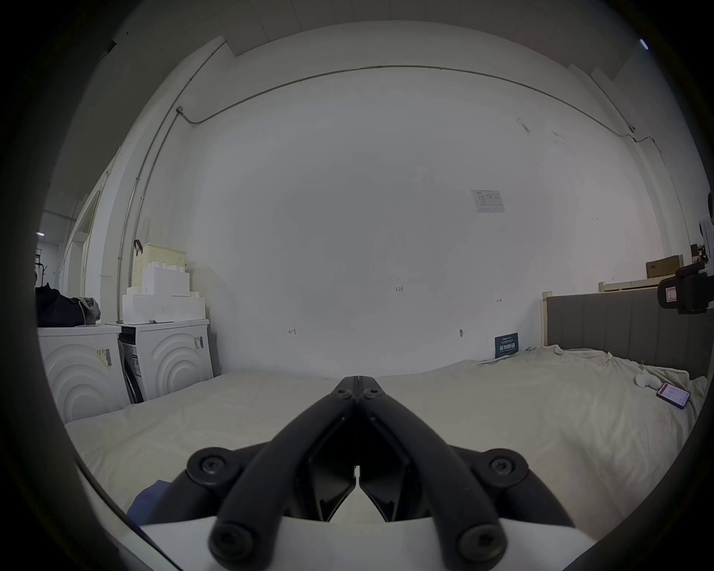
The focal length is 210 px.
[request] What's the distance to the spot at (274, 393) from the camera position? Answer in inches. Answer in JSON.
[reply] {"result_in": 32.7}
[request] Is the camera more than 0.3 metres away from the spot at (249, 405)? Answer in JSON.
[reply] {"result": true}
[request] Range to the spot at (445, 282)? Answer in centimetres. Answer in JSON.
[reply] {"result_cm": 113.0}
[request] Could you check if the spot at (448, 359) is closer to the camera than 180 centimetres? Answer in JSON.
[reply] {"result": true}
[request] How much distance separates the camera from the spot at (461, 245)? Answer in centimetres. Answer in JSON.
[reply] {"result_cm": 113.4}
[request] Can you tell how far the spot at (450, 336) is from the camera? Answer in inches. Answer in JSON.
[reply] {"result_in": 43.3}
